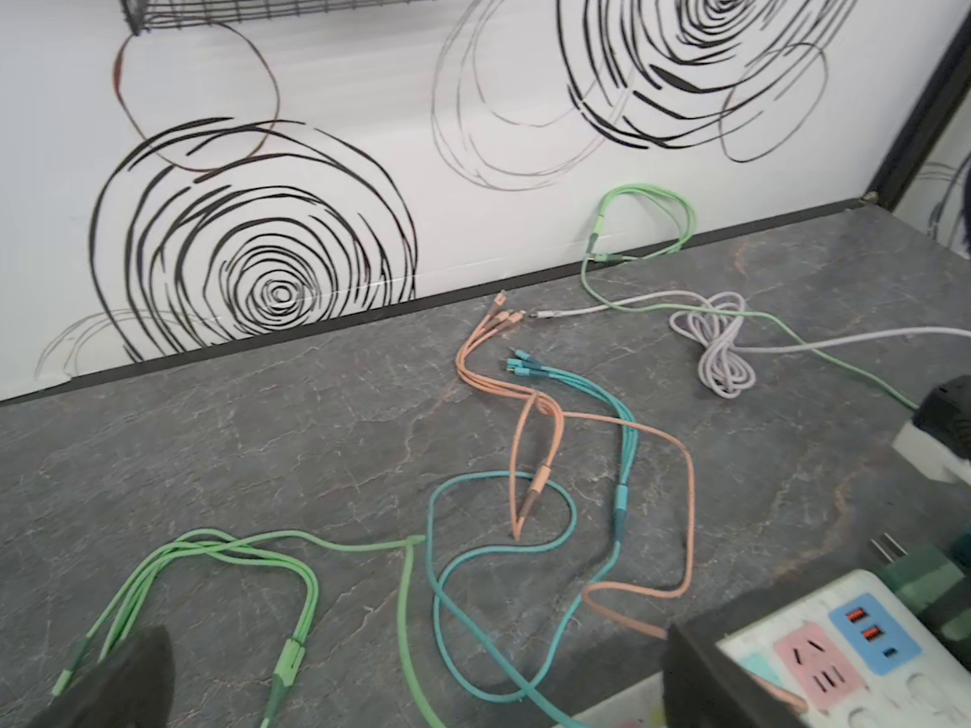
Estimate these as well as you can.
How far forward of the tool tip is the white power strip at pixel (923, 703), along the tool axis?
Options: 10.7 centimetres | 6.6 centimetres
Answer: 10.7 centimetres
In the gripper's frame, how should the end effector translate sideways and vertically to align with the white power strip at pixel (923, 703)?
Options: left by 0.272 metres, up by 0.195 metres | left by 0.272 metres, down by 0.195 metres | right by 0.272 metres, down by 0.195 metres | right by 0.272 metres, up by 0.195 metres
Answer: right by 0.272 metres, down by 0.195 metres
